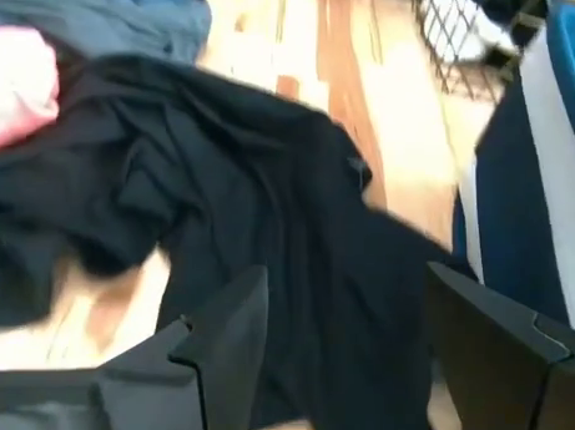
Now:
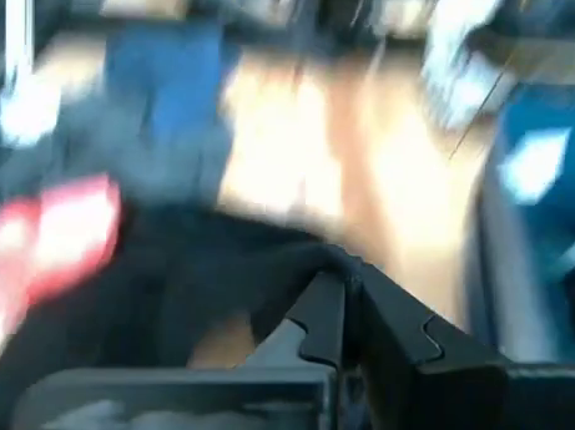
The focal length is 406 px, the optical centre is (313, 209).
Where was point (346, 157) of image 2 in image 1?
[338, 70]
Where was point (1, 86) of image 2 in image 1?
out of view
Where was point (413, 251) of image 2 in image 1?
[406, 178]
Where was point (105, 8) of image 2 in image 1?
out of view
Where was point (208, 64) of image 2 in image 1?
out of view
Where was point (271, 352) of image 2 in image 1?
on the gripper
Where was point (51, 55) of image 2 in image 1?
out of view
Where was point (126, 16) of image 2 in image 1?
out of view
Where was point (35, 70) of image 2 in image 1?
out of view
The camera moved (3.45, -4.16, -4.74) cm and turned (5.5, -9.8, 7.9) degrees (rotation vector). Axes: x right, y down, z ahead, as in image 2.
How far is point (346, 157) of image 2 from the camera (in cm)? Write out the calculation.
Match in image 1: (338, 70)
Lens distortion: small
With the camera's turn undone = (338, 70) rotated by (-5.5, 9.8, -7.9) degrees = (390, 103)
Parallax in y = 103 - 157 = -54 px
Pixels from centre = 103 - 209 = -106 px
Depth = (focal length · move down - pixels from centre · move ahead) / parallax = (406 · (-4.16) - (-106) · (-4.74)) / (-54) = (-1688.96 - 502.44) / (-54) = -2191.4 / (-54) = 40.6 cm
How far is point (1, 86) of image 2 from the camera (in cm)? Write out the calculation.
Match in image 1: out of view, so can't triangulate
Depth by eye ≈ 43.9 cm
